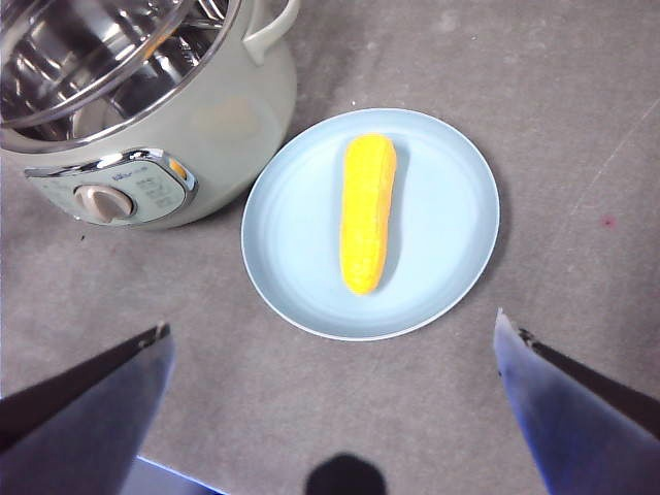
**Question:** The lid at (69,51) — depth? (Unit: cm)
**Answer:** 42.1 cm or so.

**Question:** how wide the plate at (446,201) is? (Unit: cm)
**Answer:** 19.8 cm, roughly.

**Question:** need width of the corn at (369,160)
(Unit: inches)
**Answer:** 1.3 in, roughly.

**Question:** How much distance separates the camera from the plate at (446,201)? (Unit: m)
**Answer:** 0.366 m, roughly.

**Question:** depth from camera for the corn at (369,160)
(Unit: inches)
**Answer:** Around 14.1 in.

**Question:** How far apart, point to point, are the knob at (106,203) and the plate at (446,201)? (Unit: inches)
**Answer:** About 10.1 in.

